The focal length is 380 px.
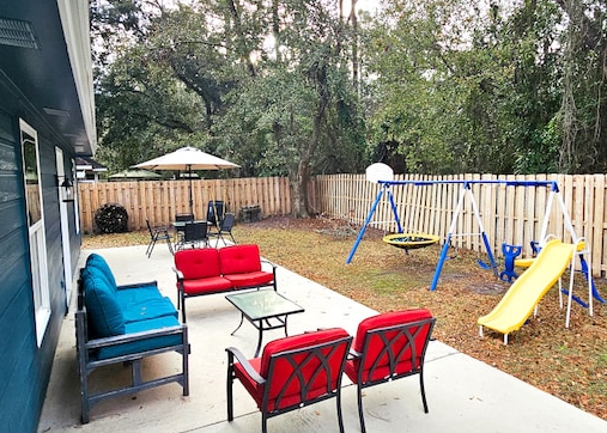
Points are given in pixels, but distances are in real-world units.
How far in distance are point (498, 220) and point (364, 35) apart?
23.3ft

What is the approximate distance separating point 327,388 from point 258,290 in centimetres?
234

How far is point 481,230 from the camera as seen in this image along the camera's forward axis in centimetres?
617

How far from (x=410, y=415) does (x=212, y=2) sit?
51.4 ft

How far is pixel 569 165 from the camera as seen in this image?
714 centimetres

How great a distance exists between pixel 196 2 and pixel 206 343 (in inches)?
573

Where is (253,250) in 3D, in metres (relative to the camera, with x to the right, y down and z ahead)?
(-0.68, 0.46, 5.37)

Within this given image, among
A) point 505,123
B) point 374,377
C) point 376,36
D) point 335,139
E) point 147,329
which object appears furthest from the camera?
point 335,139

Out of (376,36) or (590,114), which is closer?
(590,114)

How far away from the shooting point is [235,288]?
490cm

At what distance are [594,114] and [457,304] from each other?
549cm

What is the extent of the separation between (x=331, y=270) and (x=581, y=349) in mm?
4152

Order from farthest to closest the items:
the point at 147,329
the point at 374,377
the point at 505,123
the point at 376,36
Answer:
the point at 376,36
the point at 505,123
the point at 147,329
the point at 374,377

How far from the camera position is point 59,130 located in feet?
18.5

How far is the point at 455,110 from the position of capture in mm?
9575

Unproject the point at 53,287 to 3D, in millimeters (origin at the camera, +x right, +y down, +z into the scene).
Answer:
(-2735, 772, 4459)

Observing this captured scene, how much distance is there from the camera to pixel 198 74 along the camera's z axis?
16055mm

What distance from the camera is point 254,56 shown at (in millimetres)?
13008

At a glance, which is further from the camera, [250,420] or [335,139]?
[335,139]

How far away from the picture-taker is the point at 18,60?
2.21 meters

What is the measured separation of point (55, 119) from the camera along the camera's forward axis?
15.0 feet

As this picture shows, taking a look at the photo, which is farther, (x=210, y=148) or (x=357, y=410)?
(x=210, y=148)

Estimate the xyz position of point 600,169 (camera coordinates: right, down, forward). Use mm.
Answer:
(6328, -1003, 7621)
